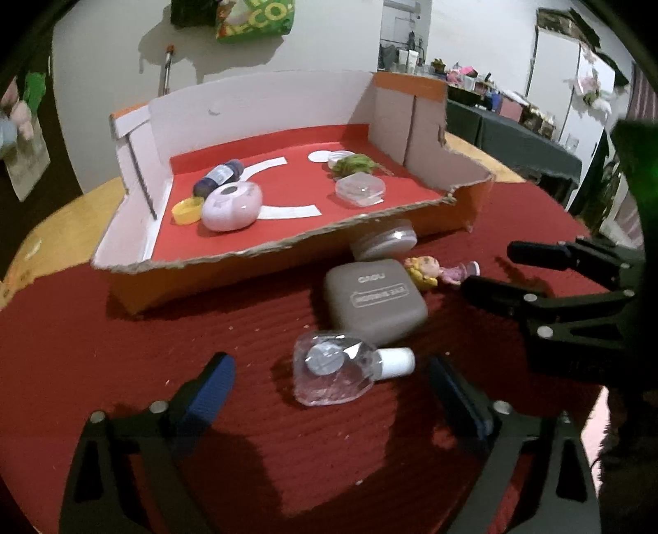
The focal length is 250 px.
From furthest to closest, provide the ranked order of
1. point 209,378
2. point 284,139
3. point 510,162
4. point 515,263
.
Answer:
point 510,162 > point 284,139 > point 515,263 > point 209,378

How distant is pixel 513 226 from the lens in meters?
0.207

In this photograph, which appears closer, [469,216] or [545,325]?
[545,325]

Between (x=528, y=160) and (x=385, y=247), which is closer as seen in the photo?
(x=385, y=247)

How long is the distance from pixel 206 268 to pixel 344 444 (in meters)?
0.100

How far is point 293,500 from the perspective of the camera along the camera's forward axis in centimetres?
7.6

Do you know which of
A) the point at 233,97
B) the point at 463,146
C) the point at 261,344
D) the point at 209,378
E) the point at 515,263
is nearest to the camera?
the point at 209,378

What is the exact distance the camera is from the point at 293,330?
0.427ft

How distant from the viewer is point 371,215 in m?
0.113

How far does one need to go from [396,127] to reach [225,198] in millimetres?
212

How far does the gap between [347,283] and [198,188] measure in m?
0.158

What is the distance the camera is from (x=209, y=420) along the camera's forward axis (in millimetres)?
80

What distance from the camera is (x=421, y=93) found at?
18.3 cm

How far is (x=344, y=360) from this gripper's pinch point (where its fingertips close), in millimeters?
35

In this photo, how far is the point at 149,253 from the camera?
15.8 cm

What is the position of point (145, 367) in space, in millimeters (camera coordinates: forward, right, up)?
(108, -103, -46)

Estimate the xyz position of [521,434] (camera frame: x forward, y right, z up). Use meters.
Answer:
(0.048, 0.056, -0.044)

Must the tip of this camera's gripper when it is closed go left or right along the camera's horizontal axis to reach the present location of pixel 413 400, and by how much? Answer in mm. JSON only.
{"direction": "right", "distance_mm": 40}

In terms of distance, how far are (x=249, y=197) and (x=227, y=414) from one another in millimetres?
139

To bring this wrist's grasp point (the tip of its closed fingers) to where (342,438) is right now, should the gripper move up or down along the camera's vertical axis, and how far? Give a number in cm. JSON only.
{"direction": "down", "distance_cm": 3.2}

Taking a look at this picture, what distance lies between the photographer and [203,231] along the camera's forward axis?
174 millimetres

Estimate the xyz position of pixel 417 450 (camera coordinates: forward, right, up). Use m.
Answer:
(0.091, 0.039, -0.074)

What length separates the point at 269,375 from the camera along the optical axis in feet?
0.372

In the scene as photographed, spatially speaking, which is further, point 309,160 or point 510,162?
point 510,162

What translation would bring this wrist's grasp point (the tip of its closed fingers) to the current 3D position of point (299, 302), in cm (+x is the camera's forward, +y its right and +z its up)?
(1.1, -1.7, 2.5)

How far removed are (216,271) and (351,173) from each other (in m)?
0.158

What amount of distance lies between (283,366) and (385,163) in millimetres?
245
